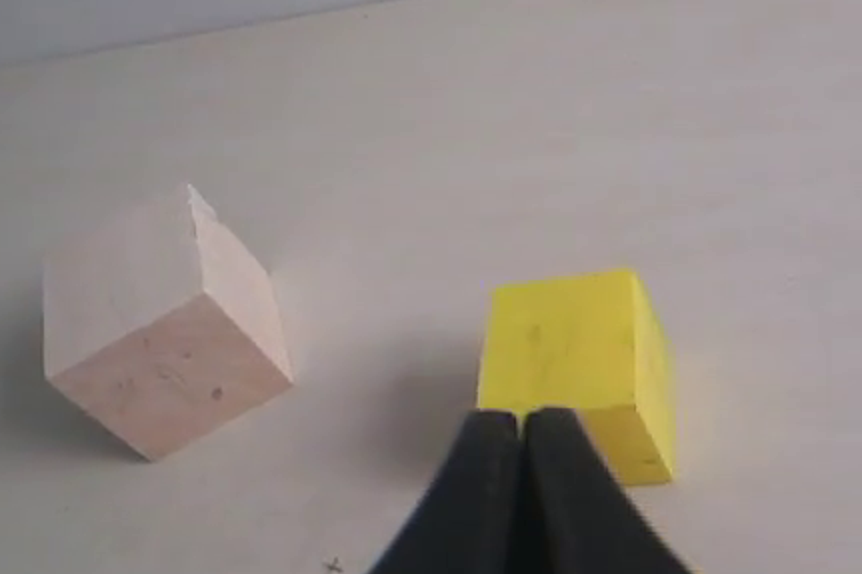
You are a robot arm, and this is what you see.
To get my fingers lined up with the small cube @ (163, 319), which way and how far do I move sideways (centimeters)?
14.6 centimeters left.
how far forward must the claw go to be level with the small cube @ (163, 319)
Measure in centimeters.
28.2 centimeters.
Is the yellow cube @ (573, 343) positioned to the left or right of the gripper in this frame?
Right.
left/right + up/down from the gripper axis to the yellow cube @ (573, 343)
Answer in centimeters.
2.5 centimeters right / 10.2 centimeters down.
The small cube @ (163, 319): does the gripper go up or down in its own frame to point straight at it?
Down.
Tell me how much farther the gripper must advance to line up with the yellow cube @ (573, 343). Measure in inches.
8.9 inches.
